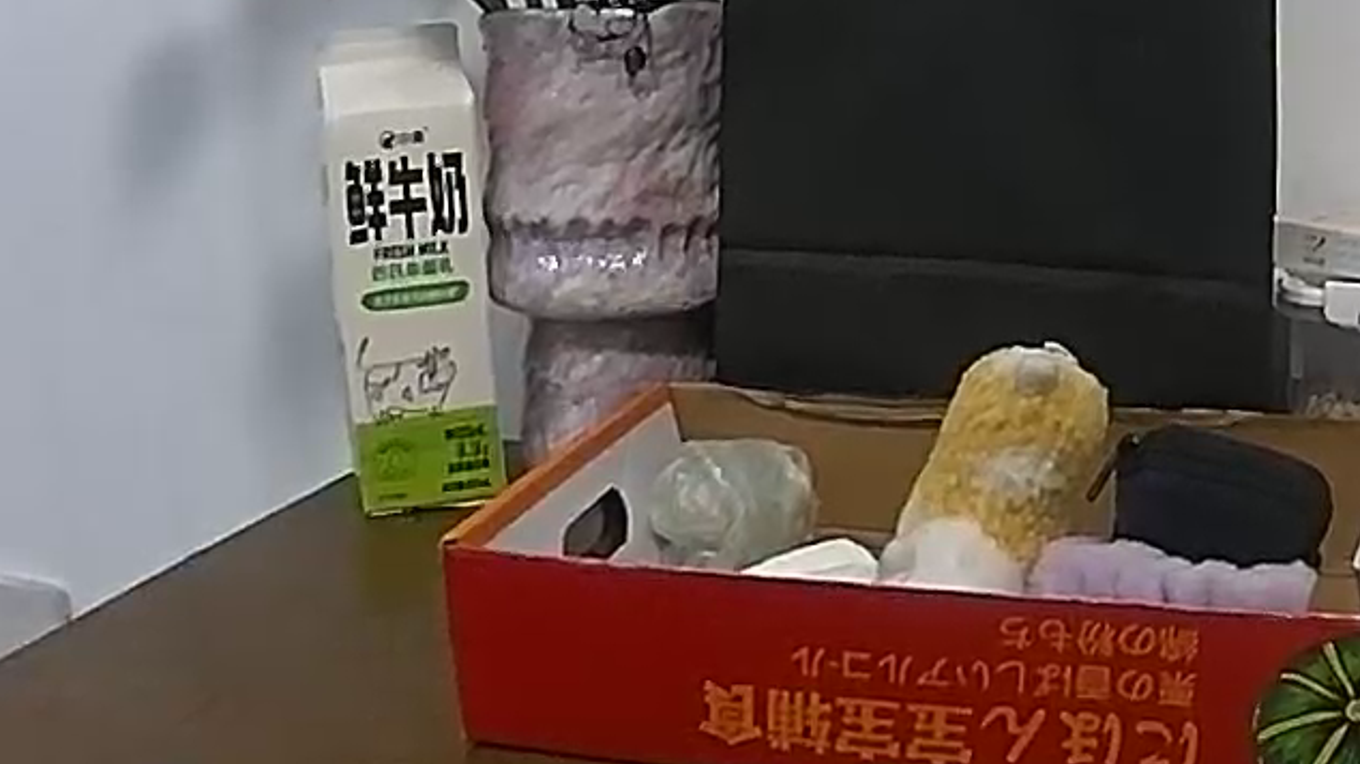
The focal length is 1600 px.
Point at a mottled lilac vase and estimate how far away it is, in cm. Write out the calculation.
Location: (601, 99)
Opposite edges: (492, 229), (717, 229)
Span in the image = 717 − 492 = 225 px
Physical span ≈ 10.8 cm
Distance = focal length × physical span / span in the image = 1600 × 10.8 / 225 = 76.8 cm
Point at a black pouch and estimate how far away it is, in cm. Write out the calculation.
Location: (1198, 496)
Opposite edges: (1117, 483), (1332, 514)
Span in the image = √((1332 − 1117)² + (514 − 483)²) = 217 px
Physical span ≈ 7.1 cm
Distance = focal length × physical span / span in the image = 1600 × 7.1 / 217 = 52.4 cm
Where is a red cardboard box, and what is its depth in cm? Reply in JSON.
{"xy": [578, 651], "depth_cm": 50.5}
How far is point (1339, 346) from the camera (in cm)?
66.4
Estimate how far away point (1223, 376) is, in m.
0.67
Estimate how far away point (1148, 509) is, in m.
0.51
